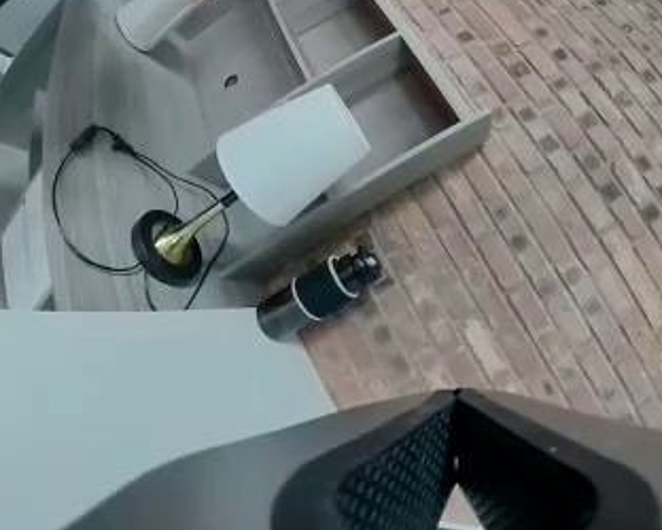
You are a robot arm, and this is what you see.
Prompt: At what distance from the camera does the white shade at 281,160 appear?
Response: Approximately 16 in.

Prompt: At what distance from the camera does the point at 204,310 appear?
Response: Approximately 22 in.

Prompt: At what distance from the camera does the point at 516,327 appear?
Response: Approximately 22 in.

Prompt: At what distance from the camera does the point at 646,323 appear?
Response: Approximately 17 in.

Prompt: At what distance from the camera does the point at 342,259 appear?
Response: Approximately 23 in.

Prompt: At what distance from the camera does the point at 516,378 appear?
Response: Approximately 21 in.

